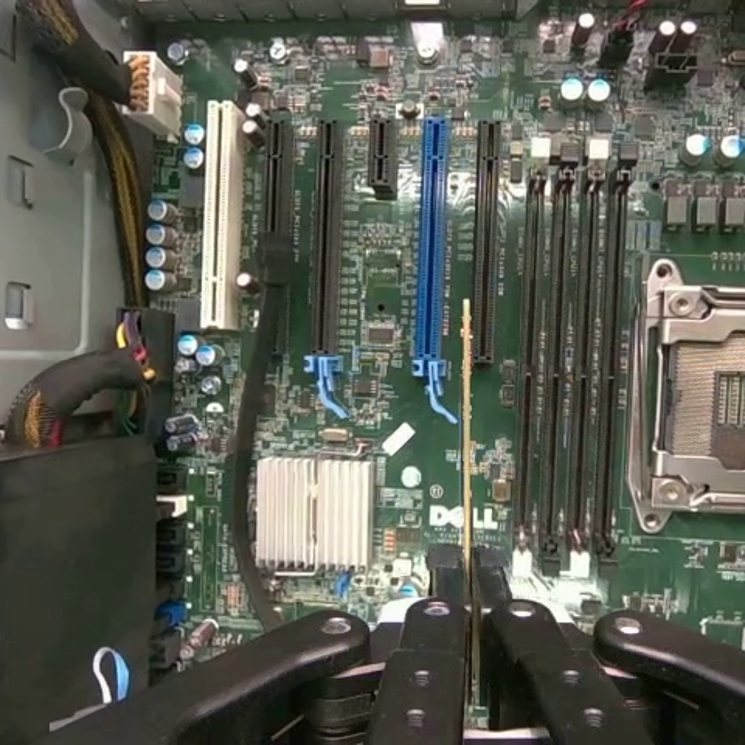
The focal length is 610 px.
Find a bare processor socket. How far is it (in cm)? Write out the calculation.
Location: (741, 405)
Opposite edges: (732, 513), (741, 288)
Size in pixels = sqrt((741 - 732)^2 + (513 - 288)^2) = 225 px
Actual size ≈ 8.3 cm
Depth = focal length * actual size / size in pixels = 610 * 8.3 / 225 = 22.5 cm
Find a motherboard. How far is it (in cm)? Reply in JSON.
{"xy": [391, 309], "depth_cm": 23.9}
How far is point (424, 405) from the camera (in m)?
0.239
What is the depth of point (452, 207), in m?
0.236
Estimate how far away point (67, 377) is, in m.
0.180
